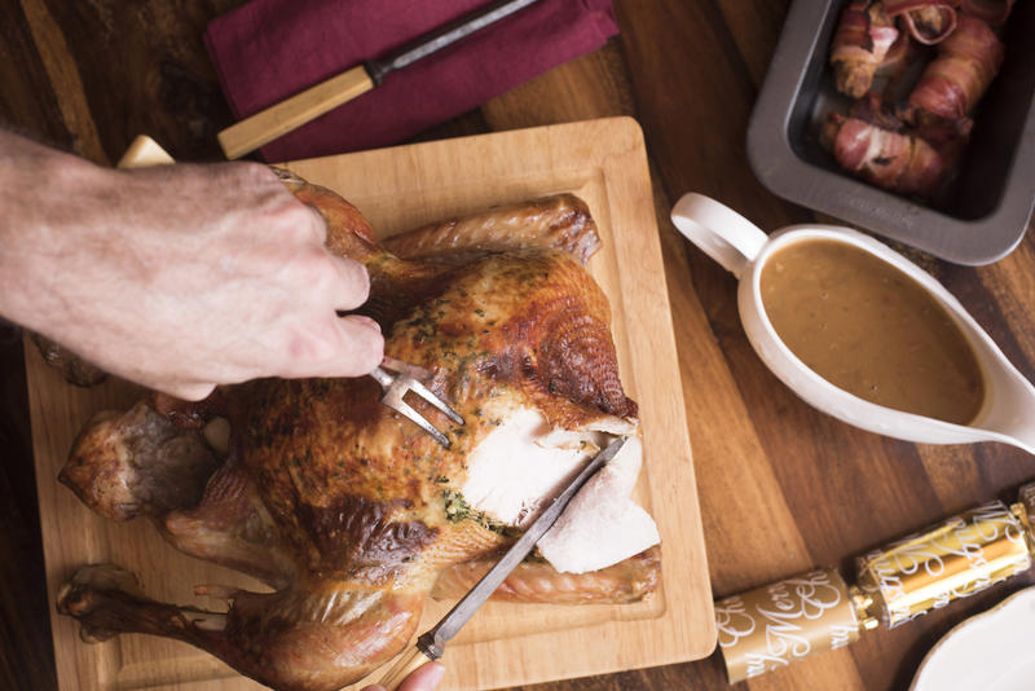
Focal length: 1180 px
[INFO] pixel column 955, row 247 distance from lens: 69.5 centimetres
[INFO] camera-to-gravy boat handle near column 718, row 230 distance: 67.9 centimetres
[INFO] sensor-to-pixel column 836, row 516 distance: 77.4 centimetres
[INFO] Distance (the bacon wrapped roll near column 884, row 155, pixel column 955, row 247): 7.9 centimetres
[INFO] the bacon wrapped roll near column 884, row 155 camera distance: 73.6 centimetres
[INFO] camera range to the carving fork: 59.4 centimetres
